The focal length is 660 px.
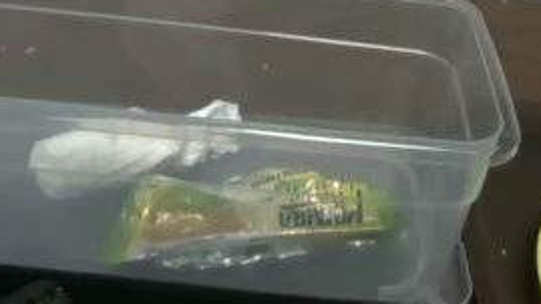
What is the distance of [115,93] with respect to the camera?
0.389m

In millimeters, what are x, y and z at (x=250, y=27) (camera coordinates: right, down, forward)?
(-10, -67, 350)

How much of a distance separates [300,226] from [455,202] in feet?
0.219

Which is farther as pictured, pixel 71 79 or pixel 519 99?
pixel 519 99

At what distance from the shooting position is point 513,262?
12.69 inches

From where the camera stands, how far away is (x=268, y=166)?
0.250m

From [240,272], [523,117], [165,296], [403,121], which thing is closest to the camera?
[165,296]

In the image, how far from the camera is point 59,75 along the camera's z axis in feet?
1.257

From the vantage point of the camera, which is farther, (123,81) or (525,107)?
(525,107)

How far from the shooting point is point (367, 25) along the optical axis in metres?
0.337

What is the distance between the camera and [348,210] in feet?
0.895

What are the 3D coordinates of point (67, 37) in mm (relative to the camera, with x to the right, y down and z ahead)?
(-109, -63, 367)

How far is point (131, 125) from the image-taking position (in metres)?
0.241

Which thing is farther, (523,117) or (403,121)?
(523,117)

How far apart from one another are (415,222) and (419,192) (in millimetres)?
20

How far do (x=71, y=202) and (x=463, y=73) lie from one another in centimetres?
18.2

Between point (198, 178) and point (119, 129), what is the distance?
0.037 m

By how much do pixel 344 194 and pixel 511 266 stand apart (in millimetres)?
115

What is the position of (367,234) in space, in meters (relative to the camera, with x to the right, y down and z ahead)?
(0.042, 0.035, 0.283)

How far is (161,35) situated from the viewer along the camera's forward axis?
36.0 cm

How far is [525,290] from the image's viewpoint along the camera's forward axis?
308 mm

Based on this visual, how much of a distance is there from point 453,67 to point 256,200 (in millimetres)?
125

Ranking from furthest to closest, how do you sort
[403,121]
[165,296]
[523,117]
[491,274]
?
[523,117]
[403,121]
[491,274]
[165,296]
